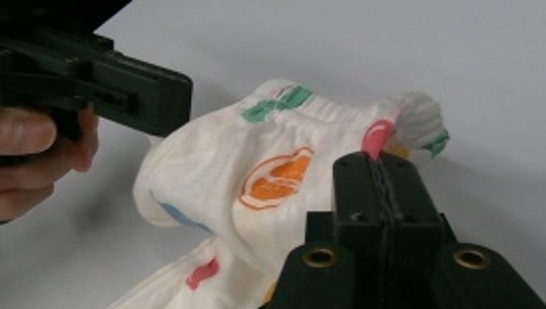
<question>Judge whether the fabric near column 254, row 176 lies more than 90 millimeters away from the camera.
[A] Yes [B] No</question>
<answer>A</answer>
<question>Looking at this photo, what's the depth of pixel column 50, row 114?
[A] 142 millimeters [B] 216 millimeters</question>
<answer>B</answer>
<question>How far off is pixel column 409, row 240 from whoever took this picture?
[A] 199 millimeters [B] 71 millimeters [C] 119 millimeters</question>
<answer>B</answer>
